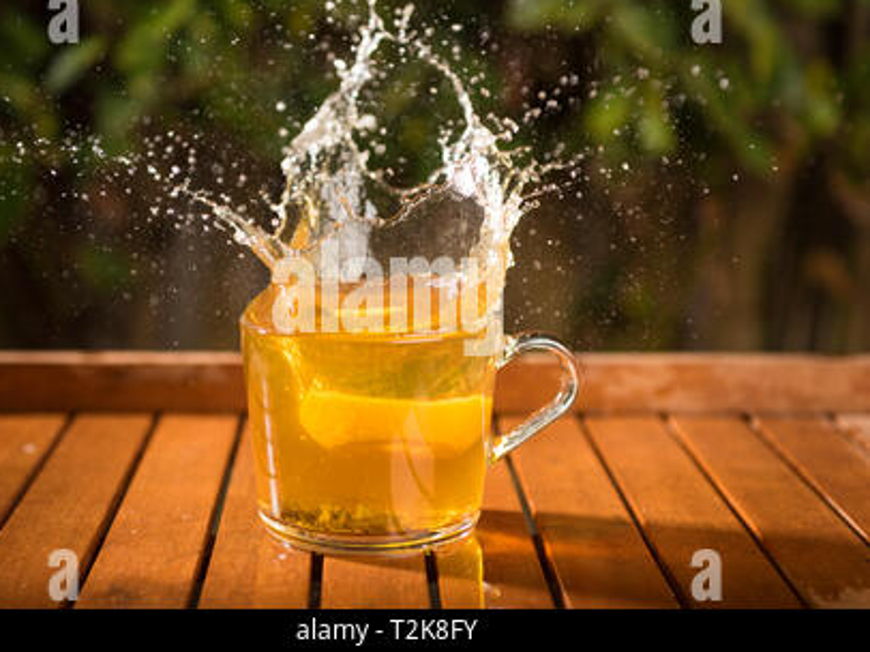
The length of the glass mug handle is what?
(1) 10.2 cm
(2) 4.8 cm
(3) 3.3 cm
(4) 7.0 cm
Answer: 2
Teleop here, how wide is the glass mug handle so I can set the jaws?
(1) 6.4 cm
(2) 3.0 cm
(3) 13.6 cm
Answer: 2
What's the distance from my viewpoint to the wooden plank at (686, 513)?
(1) 317.6 cm
(2) 114.5 cm
(3) 68.7 cm
(4) 190.7 cm
Answer: 3
What's the end-to-end length of the lemon slice at (395, 421)?
(1) 6.3 cm
(2) 4.1 cm
Answer: 1
How much does the clear glass mug measure along its longest side?
(1) 10.8 cm
(2) 6.0 cm
(3) 3.4 cm
Answer: 1
